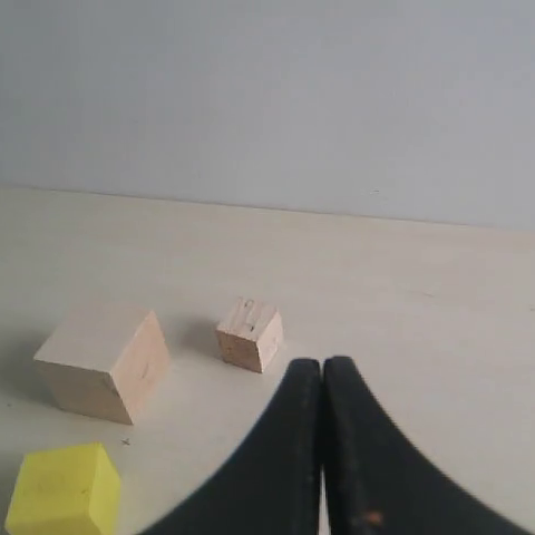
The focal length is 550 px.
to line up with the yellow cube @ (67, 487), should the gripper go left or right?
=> left
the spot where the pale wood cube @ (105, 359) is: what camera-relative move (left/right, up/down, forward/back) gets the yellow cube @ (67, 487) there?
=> right: 0.1cm; up: 8.1cm; forward: 6.9cm
